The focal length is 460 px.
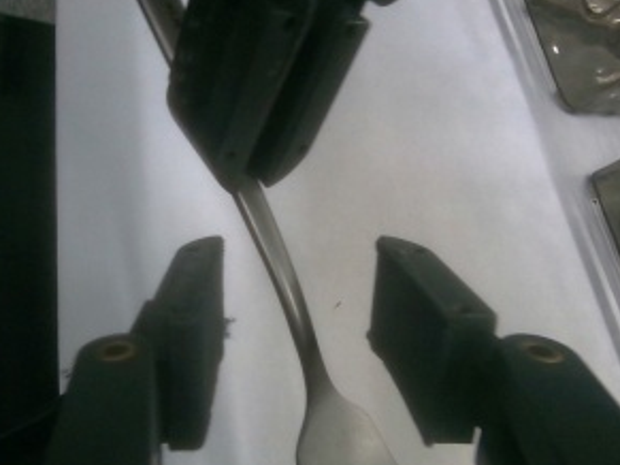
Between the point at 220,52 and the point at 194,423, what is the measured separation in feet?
0.210

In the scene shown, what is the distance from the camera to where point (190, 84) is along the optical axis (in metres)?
0.088

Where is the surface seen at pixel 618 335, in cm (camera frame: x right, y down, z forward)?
(14.4, 4.9, 23.4)

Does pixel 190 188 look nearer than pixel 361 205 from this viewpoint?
Yes

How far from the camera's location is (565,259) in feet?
0.782

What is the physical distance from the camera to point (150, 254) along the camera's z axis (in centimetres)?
15.9

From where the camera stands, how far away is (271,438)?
154mm

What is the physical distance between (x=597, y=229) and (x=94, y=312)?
9.62 inches

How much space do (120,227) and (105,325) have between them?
0.035 meters

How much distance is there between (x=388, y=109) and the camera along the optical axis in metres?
0.228

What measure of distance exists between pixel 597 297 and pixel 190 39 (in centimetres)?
23.0

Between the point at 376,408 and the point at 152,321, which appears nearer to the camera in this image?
the point at 152,321

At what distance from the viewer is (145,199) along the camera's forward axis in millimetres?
165

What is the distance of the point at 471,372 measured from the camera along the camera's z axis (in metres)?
0.075

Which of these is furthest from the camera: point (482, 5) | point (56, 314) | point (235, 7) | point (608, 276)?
point (482, 5)

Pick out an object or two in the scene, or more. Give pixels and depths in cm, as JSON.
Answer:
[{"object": "metal fork", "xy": [329, 434], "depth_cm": 8.8}]

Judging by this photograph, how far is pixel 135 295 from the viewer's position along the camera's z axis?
15.2cm

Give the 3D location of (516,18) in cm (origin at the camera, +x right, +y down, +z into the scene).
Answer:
(12.2, -12.7, 29.2)
